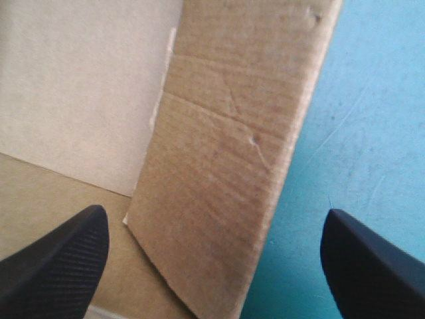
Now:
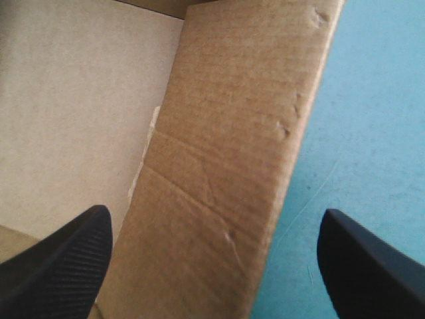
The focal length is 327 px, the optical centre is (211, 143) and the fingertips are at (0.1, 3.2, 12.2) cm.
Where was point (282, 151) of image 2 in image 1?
[312, 40]
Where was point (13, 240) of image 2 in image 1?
[39, 174]
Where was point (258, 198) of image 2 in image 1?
[283, 97]
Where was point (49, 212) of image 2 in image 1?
[71, 148]
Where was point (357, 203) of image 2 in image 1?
[383, 132]
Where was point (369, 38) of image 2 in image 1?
out of view
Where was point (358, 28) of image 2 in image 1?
out of view
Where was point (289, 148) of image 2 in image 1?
[321, 36]
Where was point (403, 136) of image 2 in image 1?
out of view
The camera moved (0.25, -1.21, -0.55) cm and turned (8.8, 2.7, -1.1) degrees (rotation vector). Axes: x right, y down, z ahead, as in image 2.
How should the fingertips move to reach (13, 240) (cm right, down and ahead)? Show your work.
In image 1: (39, 174)
Lens distortion: small
Corrected for the turn = (39, 174) rotated by (-8.8, -2.7, 1.1) degrees = (13, 224)
Disparity in y = 224 - 240 = -16 px
Pixels from centre = 224 - 143 = 81 px
Depth = (focal length × move down - pixels from centre × move ahead) / disparity = (327 × (-1.21) - 81 × (-0.55)) / (-16) = (-395.67 - (-44.55)) / (-16) = -351.12 / (-16) = 21.9 cm
Right of the camera ≈ -13.1 cm
Down from the camera ≈ 6.4 cm
From the fingertips = (right, down, depth) - fingertips = (-13.1, 6.4, 21.9) - (0.1, 3.2, 12.2) = (-13.2, 3.2, 9.7) cm
Between the fingers? no
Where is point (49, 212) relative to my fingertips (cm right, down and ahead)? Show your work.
In image 1: (71, 148)
Lens distortion: small
Corrected for the turn = (71, 148) rotated by (-8.8, -2.7, 1.1) degrees = (50, 196)
Disparity in y = 196 - 212 = -16 px
Pixels from centre = 196 - 143 = 53 px
Depth = (focal length × move down - pixels from centre × move ahead) / disparity = (327 × (-1.21) - 53 × (-0.55)) / (-16) = (-395.67 - (-29.15)) / (-16) = -366.52 / (-16) = 22.9 cm
Right of the camera = (x - centre x) × depth / focal length = (49 - 211) × 22.9 / 327 = -11.3 cm
Down from the camera = (y - centre y) × depth / focal length = (212 - 143) × 22.9 / 327 = 4.8 cm
From the fingertips = (right, down, depth) - fingertips = (-11.3, 4.8, 22.9) - (0.1, 3.2, 12.2) = (-11.4, 1.6, 10.7) cm
Between the fingers? no
